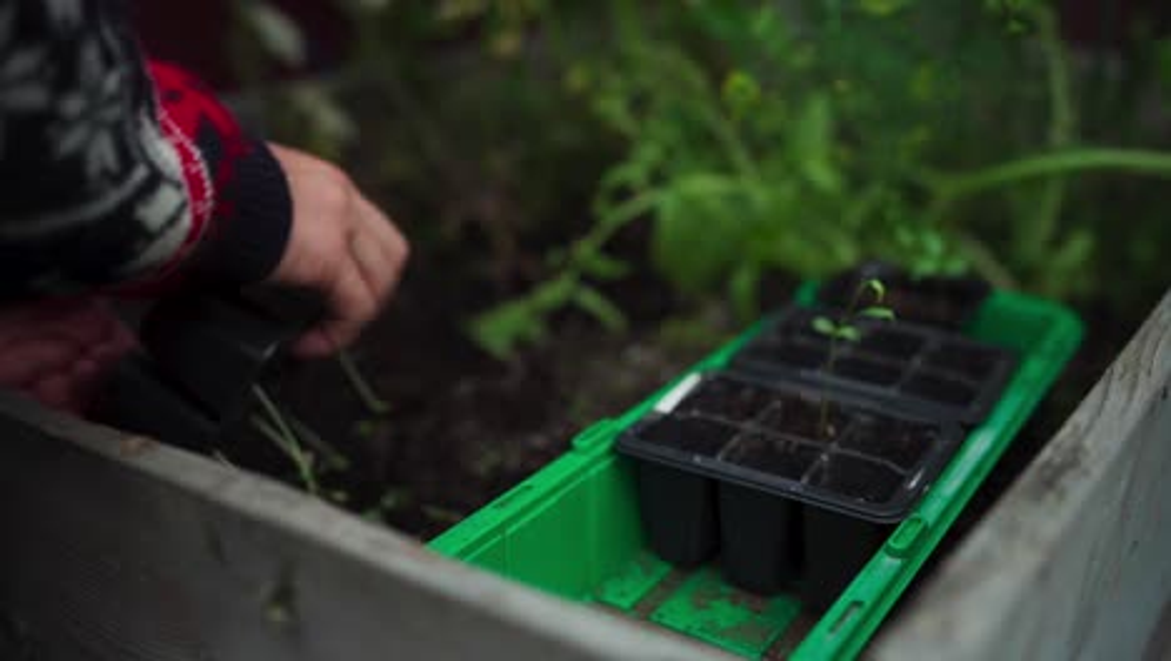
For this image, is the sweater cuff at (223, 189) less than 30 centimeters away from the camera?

No.

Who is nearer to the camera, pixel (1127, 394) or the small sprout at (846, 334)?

Should be pixel (1127, 394).

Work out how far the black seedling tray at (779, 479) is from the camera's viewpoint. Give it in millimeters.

707 millimeters, roughly.

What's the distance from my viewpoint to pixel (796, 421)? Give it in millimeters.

It's 766 millimeters away.

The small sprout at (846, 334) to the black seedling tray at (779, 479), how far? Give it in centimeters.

Somewhere around 7.6 centimeters.

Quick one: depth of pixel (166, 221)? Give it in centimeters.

It's roughly 59.7 centimeters from the lens.

